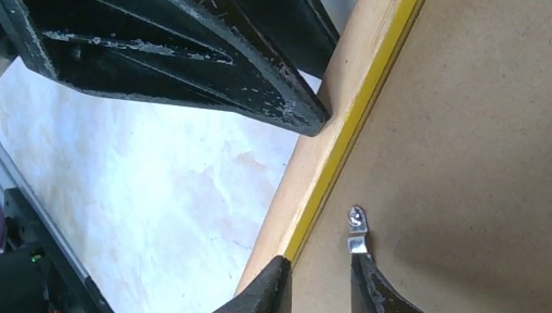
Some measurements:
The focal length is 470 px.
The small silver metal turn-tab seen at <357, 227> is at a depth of 156 mm.
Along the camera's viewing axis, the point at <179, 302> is 272 mm out.
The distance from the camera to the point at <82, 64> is 145 mm.
